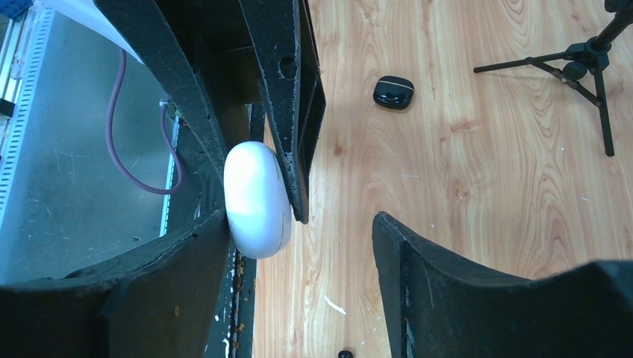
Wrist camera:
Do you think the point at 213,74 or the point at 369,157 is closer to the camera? the point at 213,74
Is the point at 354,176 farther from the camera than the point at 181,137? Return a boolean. false
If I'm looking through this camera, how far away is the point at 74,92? 61.3 cm
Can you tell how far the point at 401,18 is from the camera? 48.9 cm
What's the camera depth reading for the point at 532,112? 41.1 cm
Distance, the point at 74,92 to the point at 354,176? 57.0 cm
